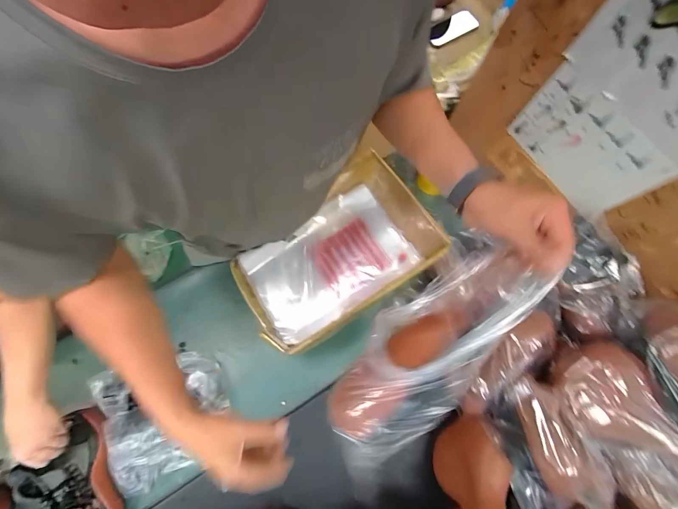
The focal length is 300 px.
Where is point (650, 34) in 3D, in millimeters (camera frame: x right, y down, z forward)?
(481, -340, 461)

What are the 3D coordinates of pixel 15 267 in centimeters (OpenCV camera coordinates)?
(-33.4, 1.3, 30.8)

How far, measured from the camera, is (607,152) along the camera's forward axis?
0.58 metres

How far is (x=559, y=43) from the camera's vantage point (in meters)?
0.56

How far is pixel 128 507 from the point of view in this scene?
0.64 m

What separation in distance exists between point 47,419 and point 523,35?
118.4 centimetres

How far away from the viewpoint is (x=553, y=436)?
18.56 inches

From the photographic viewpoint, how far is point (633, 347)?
0.57 m

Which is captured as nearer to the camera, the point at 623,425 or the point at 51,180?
the point at 51,180

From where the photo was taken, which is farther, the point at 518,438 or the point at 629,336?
the point at 629,336

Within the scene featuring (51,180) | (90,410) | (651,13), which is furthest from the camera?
(90,410)

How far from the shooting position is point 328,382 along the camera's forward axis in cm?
74.9

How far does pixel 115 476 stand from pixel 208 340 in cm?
31.6

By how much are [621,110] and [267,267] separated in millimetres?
780

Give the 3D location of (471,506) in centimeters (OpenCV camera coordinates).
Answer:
(23.3, 44.4, 52.6)

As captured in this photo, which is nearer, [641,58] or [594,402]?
[641,58]

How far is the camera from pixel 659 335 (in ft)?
1.77

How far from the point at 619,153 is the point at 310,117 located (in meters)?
0.62

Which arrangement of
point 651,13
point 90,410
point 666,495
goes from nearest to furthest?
point 651,13, point 666,495, point 90,410

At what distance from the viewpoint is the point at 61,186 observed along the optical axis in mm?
220

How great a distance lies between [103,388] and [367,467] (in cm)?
63.1

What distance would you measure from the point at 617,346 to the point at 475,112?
62.3 cm

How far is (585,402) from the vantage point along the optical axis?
1.846 feet
